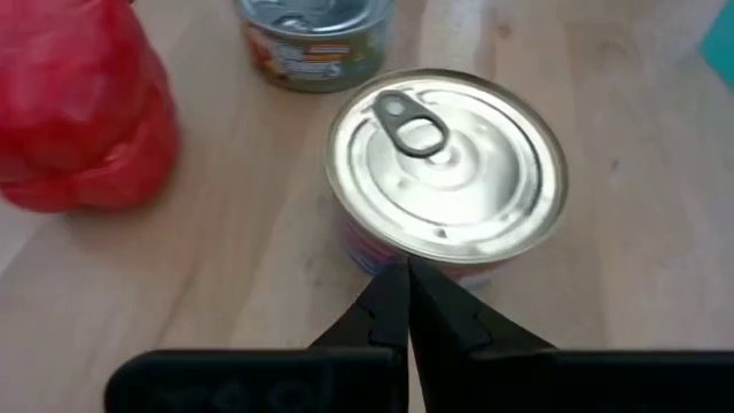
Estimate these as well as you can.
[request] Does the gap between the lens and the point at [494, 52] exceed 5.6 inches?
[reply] yes
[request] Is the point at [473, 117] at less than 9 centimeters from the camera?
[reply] no
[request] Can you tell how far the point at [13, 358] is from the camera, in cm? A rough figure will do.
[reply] approximately 12 centimeters
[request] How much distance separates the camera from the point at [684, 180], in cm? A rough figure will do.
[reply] approximately 18 centimeters
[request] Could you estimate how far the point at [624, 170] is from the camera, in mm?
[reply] approximately 181 millimeters
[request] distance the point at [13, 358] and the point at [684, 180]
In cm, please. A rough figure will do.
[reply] approximately 29 centimeters
